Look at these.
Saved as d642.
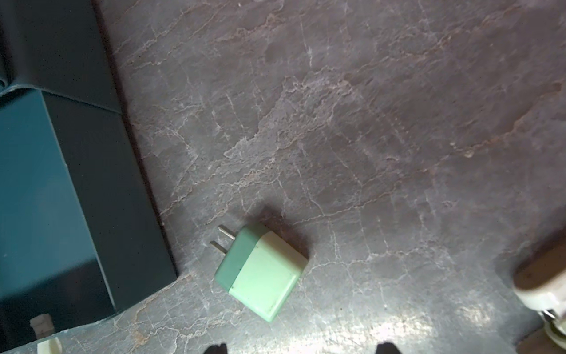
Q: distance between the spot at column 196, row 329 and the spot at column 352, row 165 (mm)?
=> 159 millimeters
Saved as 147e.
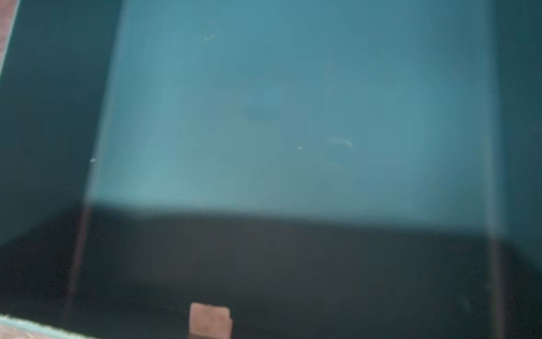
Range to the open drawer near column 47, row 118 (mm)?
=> 123 millimeters
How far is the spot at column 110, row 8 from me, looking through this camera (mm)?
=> 156 millimeters
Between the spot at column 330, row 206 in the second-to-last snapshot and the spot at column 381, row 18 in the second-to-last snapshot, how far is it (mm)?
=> 115 millimeters
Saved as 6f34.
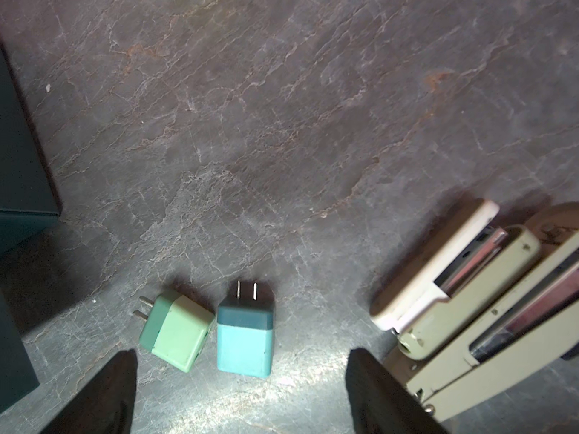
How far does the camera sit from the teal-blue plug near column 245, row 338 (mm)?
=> 205 millimeters
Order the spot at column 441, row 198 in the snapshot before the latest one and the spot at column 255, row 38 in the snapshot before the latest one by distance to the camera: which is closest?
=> The spot at column 441, row 198 in the snapshot before the latest one
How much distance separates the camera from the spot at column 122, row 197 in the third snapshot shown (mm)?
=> 237 millimeters
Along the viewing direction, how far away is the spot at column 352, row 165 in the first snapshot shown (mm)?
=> 192 millimeters
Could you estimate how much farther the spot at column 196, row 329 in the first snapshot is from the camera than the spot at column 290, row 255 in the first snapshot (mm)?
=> 39 millimeters
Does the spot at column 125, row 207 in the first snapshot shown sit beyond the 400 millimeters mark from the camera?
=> No
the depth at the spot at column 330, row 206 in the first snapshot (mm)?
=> 195 millimeters
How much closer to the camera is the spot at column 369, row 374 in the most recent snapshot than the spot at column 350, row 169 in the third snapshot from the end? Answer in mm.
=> 105 millimeters
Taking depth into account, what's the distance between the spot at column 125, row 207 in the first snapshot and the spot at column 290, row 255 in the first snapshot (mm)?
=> 113 millimeters
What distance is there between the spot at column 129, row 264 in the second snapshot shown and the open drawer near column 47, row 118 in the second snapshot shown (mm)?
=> 71 millimeters
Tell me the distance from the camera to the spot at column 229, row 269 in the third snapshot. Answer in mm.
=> 234 millimeters
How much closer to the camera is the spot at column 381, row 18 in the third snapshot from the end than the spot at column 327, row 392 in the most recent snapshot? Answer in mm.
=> 40 millimeters
